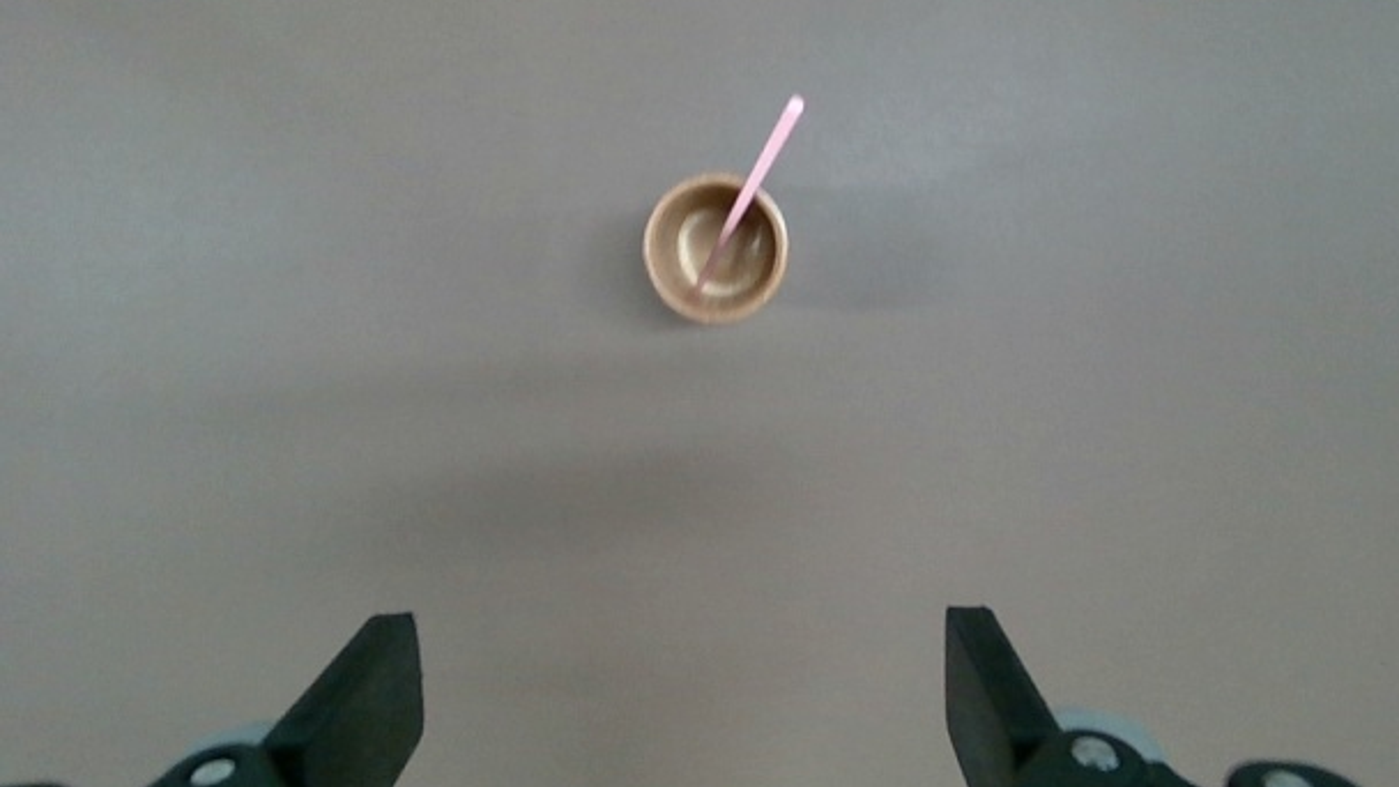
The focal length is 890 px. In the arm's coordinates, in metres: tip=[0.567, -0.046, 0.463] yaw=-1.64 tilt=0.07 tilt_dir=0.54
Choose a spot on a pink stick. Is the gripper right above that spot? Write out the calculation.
Pink stick: at (794, 102)
Where the gripper would land: (747, 348)
Gap right in the image: about 0.032 m
Gap up in the image: about 0.161 m
Image right, in the arm's axes = (cos(yaw), sin(yaw)) = (cos(-1.64), sin(-1.64)) = (-0.069, -0.998)
Image up, in the arm's axes = (-sin(yaw), cos(yaw)) = (0.998, -0.069)
Move = gap right * image right + gap up * image up = 0.032 * (-0.069, -0.998) + 0.161 * (0.998, -0.069) = (0.158, -0.043) m
New position = tip + move = (0.567, -0.046) + (0.158, -0.043) = (0.725, -0.089) m
Distance to move = sqrt(0.158^2 + (-0.043)^2) = 0.164 m
Lined up (within 0.02 m)? 0.164 >= 0.02, so no
